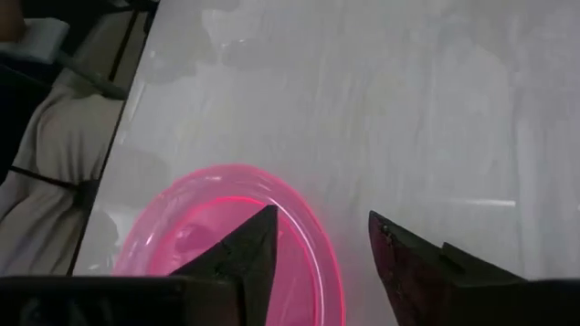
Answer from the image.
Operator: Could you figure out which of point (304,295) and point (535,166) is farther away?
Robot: Point (304,295)
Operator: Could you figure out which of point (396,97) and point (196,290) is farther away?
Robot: Point (396,97)
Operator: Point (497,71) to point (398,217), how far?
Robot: 0.085 meters
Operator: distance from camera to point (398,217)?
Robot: 0.141 meters
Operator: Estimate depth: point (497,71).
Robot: 0.141 meters
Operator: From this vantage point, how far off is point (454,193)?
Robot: 0.134 meters
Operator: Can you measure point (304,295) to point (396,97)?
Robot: 0.115 meters
